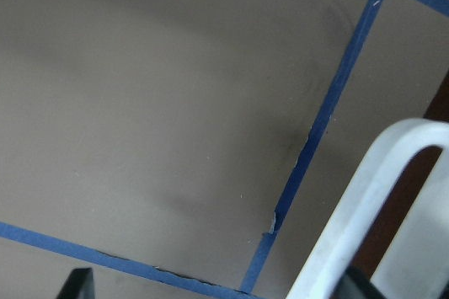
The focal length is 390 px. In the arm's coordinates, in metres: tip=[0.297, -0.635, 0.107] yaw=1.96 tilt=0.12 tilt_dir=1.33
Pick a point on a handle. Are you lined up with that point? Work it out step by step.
Handle: at (356, 224)
Spot straight below the gripper: (183, 191)
Error right in the picture ≈ 0.044 m
Error up in the picture ≈ 0.033 m, after correcting for the viewing angle (in raw pixels, the point is below the landing spot)
Picture right, in the arm's axes = (cos(yaw), sin(yaw)) = (cos(1.96), sin(1.96)) = (-0.379, 0.925)
Picture up, in the arm's axes = (-sin(yaw), cos(yaw)) = (-0.925, -0.379)
Move = error right · picture right + error up · picture up = 0.044 · (-0.379, 0.925) + 0.033 · (-0.925, -0.379) = (-0.047, 0.028) m
Goal = tip + move = (0.297, -0.635) + (-0.047, 0.028) = (0.250, -0.607) m
Distance to move = √((-0.047)² + 0.028²) = 0.055 m
Lined up (within 0.02 m)? 0.055 ≥ 0.02, so no
